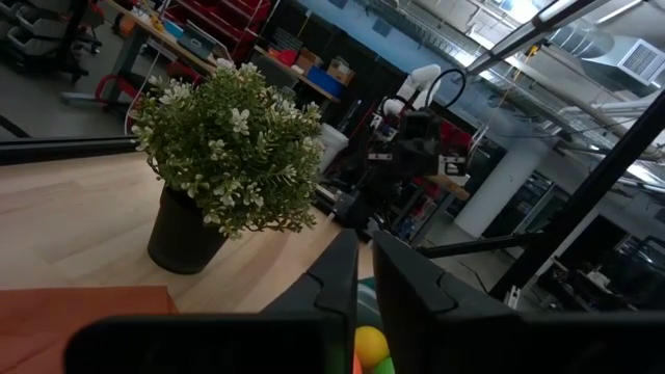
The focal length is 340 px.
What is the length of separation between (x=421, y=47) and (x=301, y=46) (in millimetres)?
1620

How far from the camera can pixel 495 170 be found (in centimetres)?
462.9

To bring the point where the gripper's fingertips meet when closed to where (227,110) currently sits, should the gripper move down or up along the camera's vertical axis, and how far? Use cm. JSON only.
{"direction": "up", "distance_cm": 8.4}

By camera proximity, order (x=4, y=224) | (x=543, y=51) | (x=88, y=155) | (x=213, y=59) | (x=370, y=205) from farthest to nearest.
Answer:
1. (x=543, y=51)
2. (x=213, y=59)
3. (x=370, y=205)
4. (x=88, y=155)
5. (x=4, y=224)

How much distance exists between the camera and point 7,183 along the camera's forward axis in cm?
33.2

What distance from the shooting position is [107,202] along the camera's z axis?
38.9 centimetres

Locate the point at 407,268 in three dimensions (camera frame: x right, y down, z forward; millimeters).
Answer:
(17, 18, 77)

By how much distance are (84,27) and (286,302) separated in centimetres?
389.5

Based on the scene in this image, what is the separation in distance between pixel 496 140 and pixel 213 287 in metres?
4.909

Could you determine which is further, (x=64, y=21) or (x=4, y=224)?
(x=64, y=21)

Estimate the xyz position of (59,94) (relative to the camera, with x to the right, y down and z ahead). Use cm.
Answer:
(-215.3, -74.8, 260.1)

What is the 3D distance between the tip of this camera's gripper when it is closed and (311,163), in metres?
0.211

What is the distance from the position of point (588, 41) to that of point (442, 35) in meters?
1.752

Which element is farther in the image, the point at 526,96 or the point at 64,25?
the point at 526,96

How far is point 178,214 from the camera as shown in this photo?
0.325 meters

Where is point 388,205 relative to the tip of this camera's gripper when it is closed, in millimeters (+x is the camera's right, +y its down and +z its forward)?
(112, 17, 667)

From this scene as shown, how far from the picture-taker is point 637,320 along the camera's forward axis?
0.115 feet

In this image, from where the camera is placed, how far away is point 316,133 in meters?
0.337

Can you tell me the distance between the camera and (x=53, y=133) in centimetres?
212.3

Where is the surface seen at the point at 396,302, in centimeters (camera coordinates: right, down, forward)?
(1.5, 2.7, 7.9)

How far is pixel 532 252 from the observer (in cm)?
72.8

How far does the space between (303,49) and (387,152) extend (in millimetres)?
4349

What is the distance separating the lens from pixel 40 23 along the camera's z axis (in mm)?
2499

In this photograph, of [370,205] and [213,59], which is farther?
[213,59]

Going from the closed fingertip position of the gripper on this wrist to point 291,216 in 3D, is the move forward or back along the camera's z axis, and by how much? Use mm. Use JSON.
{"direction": "forward", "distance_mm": 210}

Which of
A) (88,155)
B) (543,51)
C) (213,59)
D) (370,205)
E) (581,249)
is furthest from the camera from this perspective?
(581,249)

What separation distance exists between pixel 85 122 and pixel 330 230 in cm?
260.3
